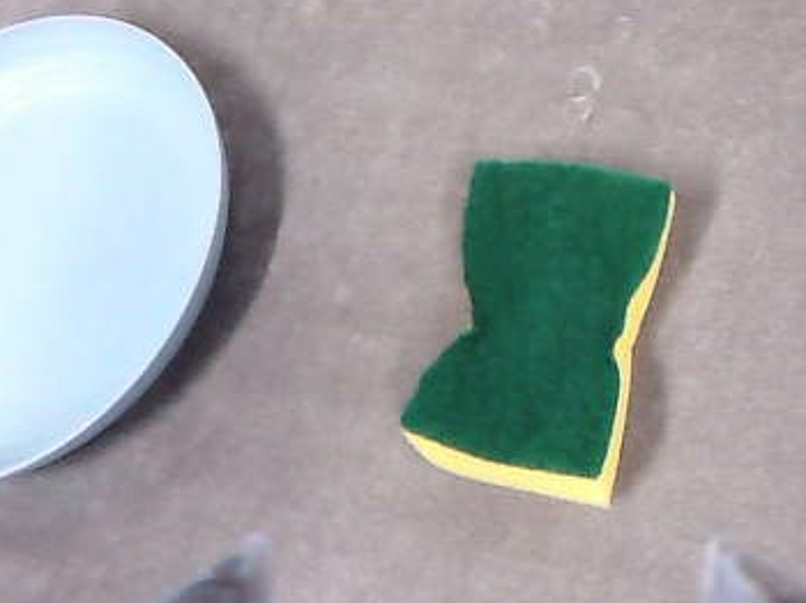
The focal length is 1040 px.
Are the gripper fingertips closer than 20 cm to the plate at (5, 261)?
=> No.
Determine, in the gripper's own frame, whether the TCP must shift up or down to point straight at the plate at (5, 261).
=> Move down.
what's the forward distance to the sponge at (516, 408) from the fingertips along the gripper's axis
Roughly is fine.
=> Looks like 17 cm.
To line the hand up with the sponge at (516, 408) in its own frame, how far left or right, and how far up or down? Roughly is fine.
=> Move 1 cm right and 5 cm down.
